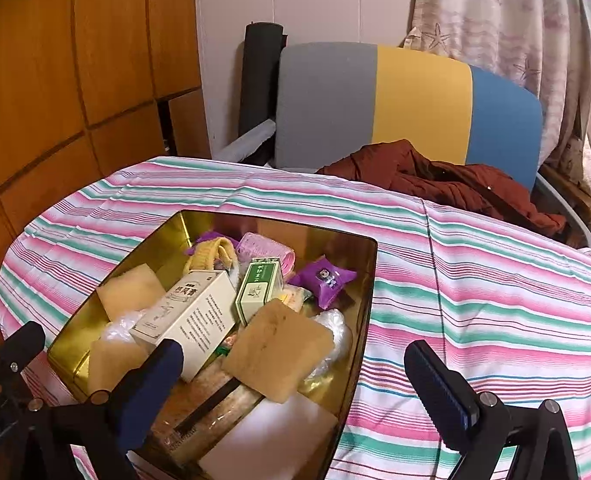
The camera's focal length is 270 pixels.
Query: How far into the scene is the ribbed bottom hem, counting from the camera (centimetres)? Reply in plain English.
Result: I'd need a view that shows the ribbed bottom hem, and this one doesn't.
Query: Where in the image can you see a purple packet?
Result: (325,280)
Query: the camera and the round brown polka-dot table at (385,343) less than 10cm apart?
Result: This photo doesn't show any round brown polka-dot table.
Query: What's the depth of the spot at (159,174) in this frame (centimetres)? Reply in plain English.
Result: Approximately 59.6cm.
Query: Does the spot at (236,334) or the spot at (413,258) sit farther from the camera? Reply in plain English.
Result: The spot at (413,258), I'd say.
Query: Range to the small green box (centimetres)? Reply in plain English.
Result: Roughly 22.7cm from the viewpoint.
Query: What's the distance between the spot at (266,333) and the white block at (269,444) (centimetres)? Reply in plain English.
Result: ~8.4cm
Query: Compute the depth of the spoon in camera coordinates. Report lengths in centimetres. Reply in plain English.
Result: I'd need a view that shows the spoon, and this one doesn't.
